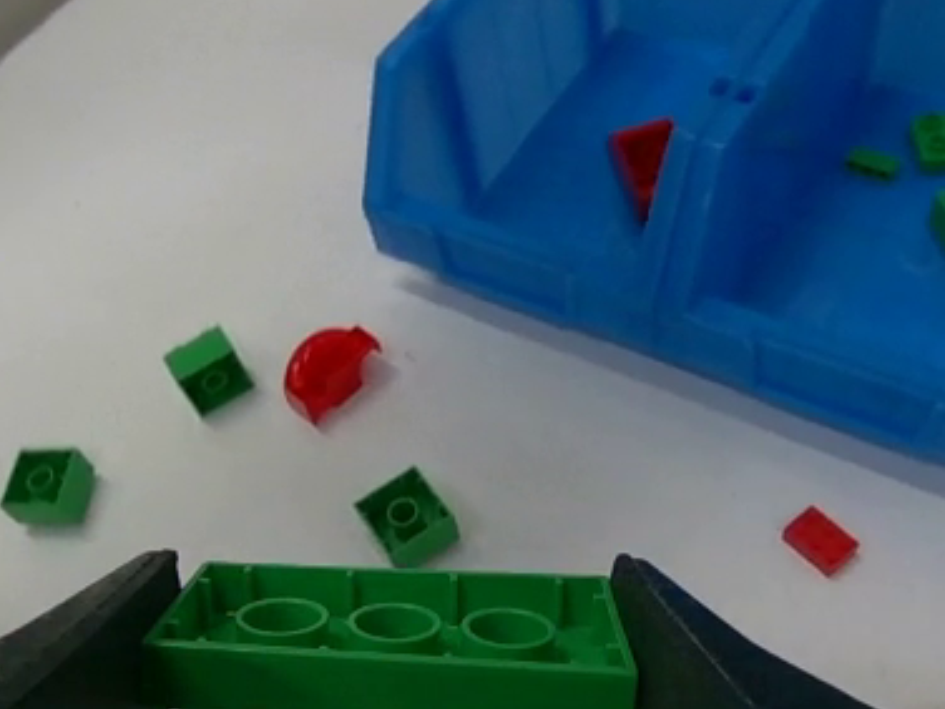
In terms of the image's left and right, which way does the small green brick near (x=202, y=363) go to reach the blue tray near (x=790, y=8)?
right
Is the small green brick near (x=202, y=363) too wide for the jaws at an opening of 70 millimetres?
no
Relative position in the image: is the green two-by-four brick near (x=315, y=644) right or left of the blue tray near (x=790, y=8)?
left
